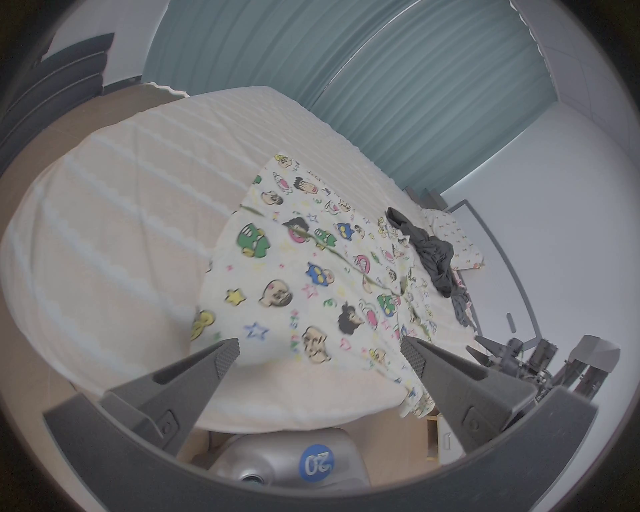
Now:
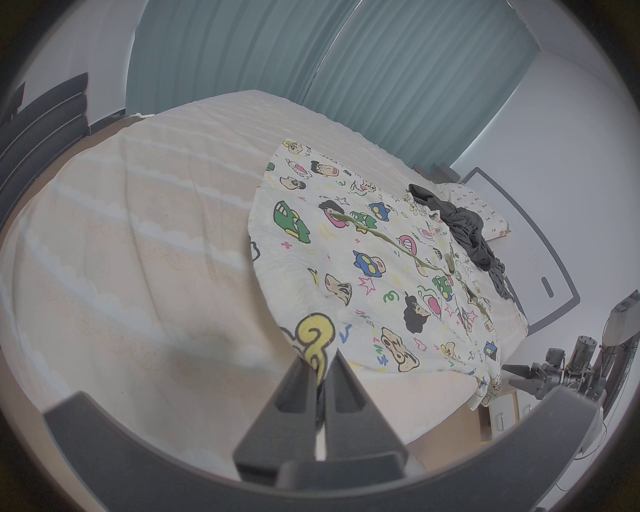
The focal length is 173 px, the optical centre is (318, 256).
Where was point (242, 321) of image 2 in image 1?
[212, 299]
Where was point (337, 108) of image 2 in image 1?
[343, 118]
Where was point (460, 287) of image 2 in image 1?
[406, 307]
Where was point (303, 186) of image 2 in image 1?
[281, 202]
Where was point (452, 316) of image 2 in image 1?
[388, 330]
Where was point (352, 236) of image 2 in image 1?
[310, 250]
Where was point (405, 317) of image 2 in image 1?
[339, 321]
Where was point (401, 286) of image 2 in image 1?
[344, 296]
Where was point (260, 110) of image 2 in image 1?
[265, 113]
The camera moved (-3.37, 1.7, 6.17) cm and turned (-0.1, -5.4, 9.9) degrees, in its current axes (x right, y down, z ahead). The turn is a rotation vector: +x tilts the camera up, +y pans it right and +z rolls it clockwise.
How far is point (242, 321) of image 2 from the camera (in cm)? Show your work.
Same point in image 1: (212, 299)
Lens distortion: too large to triangulate
Depth ≈ 11.5 cm
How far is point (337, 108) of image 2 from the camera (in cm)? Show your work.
Same point in image 1: (343, 118)
Lens distortion: too large to triangulate
Depth ≈ 110.4 cm
